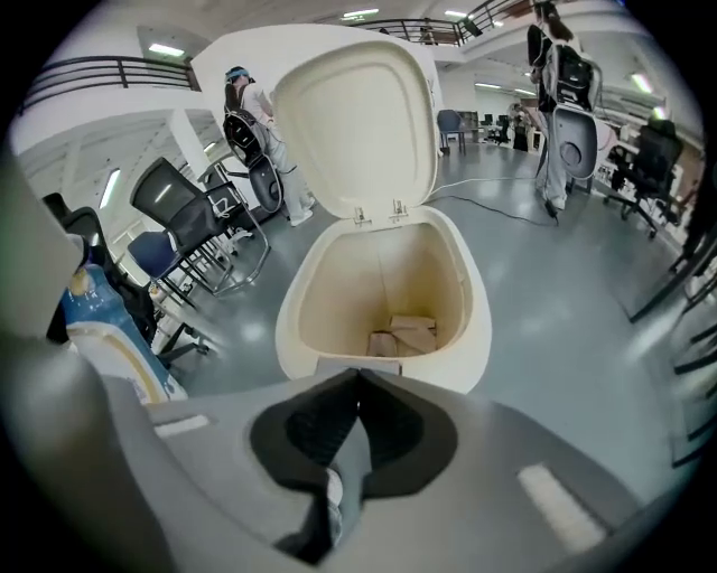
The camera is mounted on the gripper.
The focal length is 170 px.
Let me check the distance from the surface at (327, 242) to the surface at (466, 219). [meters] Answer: 0.977 meters
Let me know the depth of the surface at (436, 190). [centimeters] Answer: 127.2 centimeters
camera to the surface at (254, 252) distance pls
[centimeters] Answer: 147.7 centimeters
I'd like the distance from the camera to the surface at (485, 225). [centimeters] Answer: 80.5 centimeters
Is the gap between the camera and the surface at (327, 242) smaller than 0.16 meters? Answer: no
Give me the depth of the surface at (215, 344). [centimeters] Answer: 78.9 centimeters
